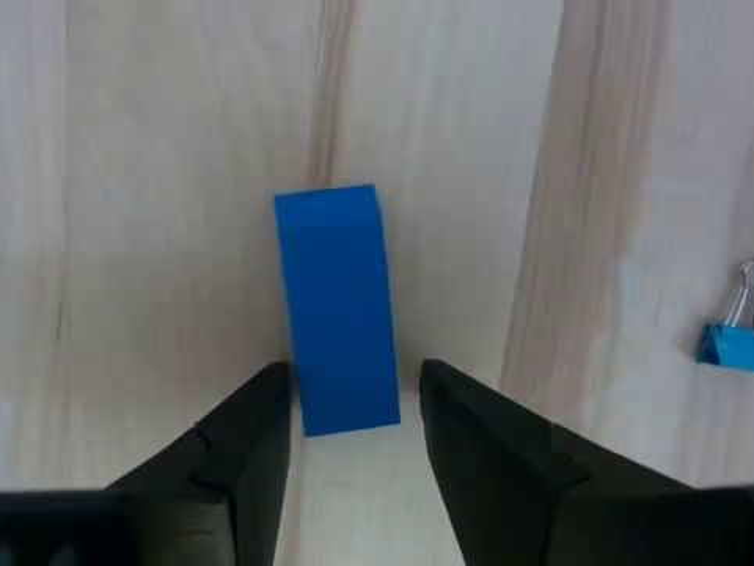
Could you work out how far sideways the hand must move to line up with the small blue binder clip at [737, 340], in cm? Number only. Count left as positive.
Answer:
-8.4
